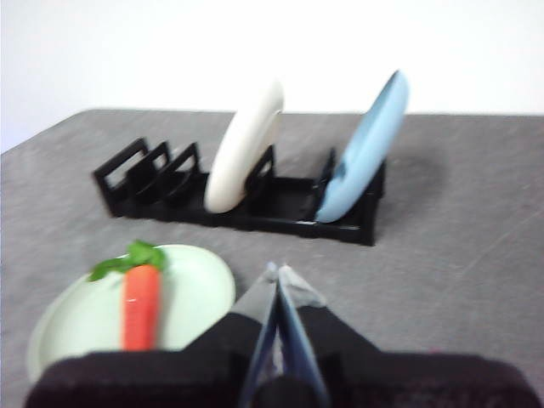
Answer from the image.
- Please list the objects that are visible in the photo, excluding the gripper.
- Three plates, a carrot, a black rack
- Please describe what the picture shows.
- A carrot with green leaves lies on a pale green plate, while a white plate and a blue plate stand in a black rack behind it on a grey surface, with a gripper in the foreground.
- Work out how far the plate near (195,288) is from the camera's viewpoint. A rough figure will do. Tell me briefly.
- Looks like 44 centimeters.
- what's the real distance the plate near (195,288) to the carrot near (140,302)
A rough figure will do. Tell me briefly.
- The distance is about 7 centimeters.
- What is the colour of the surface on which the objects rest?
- The surface is grey.
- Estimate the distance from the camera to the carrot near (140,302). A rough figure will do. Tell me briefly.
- About 39 centimeters from the camera.
